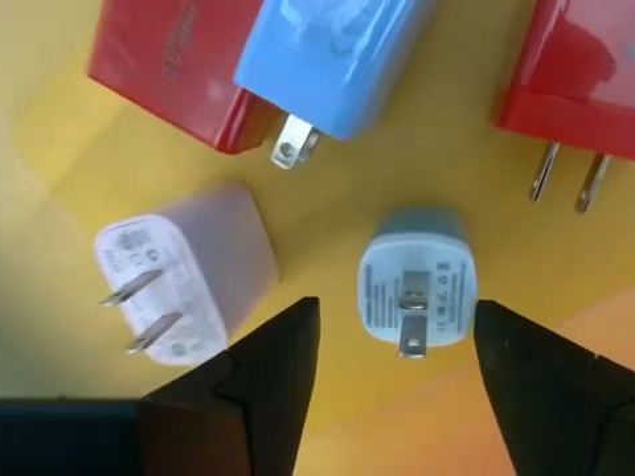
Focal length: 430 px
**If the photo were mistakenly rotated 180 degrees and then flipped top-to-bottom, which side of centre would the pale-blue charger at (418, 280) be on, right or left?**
left

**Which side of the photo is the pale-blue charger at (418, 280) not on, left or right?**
left

